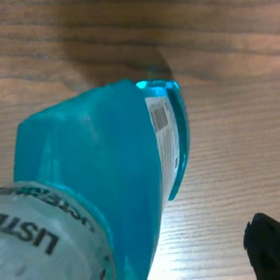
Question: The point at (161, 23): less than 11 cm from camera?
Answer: No.

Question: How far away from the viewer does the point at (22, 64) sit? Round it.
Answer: 17 cm.

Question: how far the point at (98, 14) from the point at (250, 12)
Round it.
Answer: 11 cm.

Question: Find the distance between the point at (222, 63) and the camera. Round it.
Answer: 18 cm.

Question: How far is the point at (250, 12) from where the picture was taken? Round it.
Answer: 18 cm.

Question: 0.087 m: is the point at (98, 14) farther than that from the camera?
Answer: Yes.

